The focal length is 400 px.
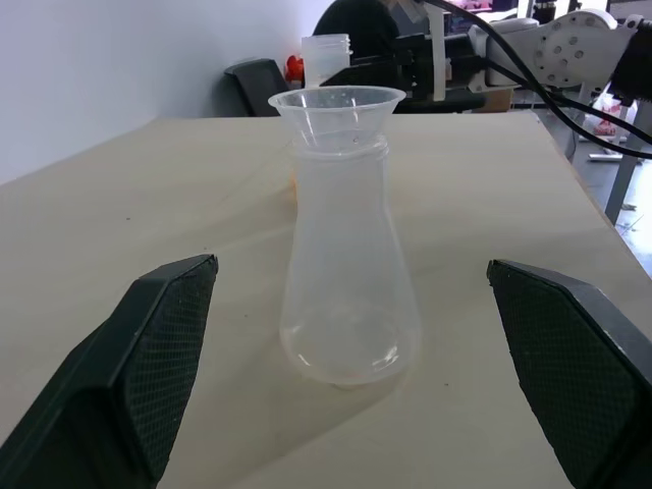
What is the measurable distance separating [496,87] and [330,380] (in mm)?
288

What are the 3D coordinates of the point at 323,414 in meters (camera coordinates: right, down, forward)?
(-0.001, 0.090, 0.212)

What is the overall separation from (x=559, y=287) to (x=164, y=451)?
0.077m

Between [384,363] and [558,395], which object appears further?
[384,363]

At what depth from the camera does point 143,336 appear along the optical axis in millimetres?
63

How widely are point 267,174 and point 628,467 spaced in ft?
1.695

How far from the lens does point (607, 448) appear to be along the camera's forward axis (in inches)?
2.41

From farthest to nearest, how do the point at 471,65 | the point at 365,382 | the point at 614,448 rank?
the point at 471,65
the point at 365,382
the point at 614,448

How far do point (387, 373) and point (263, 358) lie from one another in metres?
0.075

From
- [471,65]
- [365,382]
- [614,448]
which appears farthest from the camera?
[471,65]

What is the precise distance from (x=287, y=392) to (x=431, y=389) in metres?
0.079

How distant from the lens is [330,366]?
0.237 m

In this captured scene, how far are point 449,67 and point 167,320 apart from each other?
344mm

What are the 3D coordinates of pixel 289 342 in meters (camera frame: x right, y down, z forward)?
(-0.022, 0.061, 0.250)

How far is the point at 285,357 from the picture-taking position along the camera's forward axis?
0.244 metres

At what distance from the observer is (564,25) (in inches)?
12.03

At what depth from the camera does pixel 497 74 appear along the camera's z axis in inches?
13.52

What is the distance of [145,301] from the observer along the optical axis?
6.9 cm

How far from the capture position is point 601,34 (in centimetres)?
29.9

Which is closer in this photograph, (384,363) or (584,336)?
(584,336)

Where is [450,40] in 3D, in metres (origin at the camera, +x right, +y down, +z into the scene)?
(0.105, -0.172, 0.332)

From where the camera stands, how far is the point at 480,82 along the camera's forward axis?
1.144 ft

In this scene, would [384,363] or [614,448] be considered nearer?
[614,448]
